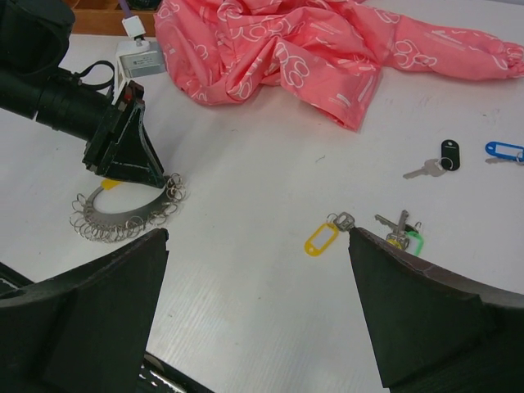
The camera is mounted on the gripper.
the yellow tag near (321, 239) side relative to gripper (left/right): right
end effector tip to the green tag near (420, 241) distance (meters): 0.291
